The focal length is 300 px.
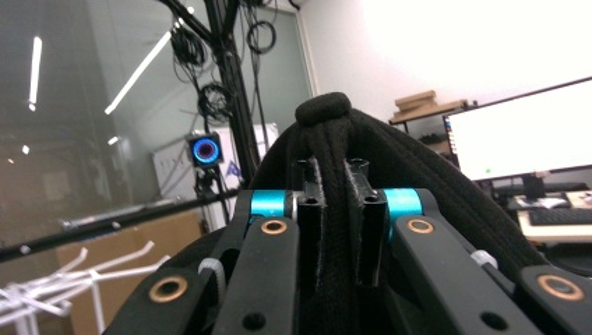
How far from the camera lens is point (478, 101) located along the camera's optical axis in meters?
2.582

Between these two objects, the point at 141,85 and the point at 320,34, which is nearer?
the point at 141,85

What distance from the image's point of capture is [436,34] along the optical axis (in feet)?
9.032

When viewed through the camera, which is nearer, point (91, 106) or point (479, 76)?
point (91, 106)

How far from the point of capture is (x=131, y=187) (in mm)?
2272

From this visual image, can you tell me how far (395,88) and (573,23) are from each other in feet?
4.463

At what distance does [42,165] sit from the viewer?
195.7 cm

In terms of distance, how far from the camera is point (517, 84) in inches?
93.43

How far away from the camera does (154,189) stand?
237.7 cm

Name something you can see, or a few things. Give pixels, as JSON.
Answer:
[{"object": "cap", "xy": [335, 159]}]

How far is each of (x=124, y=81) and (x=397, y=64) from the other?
248.0 centimetres

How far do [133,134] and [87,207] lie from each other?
0.616 m

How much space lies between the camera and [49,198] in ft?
6.397

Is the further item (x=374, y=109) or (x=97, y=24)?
(x=374, y=109)

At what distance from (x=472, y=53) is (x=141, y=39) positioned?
277.5cm

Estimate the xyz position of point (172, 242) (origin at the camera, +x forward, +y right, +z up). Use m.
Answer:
(1.877, -0.767, -0.466)

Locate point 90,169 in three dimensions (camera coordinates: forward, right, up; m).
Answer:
(2.118, -1.447, -0.018)

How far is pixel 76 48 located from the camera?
2181 millimetres
